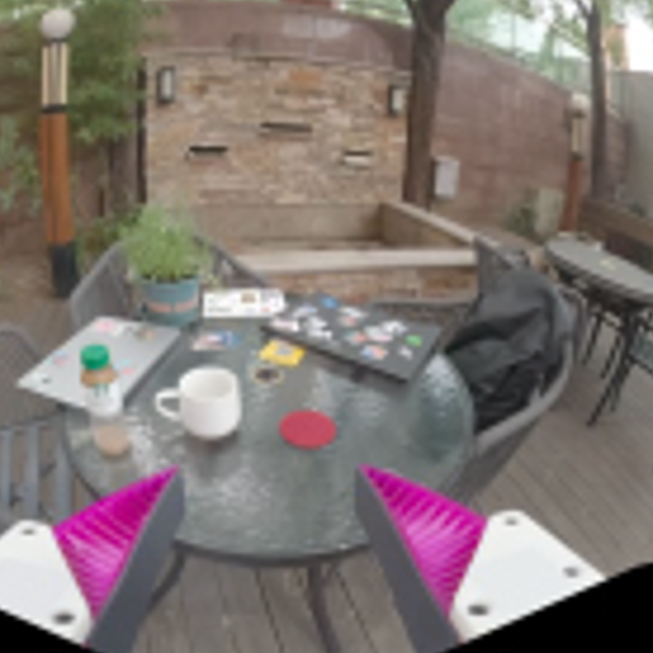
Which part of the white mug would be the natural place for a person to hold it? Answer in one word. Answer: Handle
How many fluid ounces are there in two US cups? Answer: Two US cups hold 16 fluid ounces.
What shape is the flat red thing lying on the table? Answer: It is round, like a flat disc.
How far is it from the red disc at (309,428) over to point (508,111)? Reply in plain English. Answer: The distance separating the red disc at (309,428) and point (508,111) is roughly 16.8 ft.
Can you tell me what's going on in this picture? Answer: A gripper with two pink-lined fingers faces an outdoor glass-topped table holding a mug, a bottle, a potted plant, sticker-covered laptops and a few small flat items, with chairs and a stone wall around it.
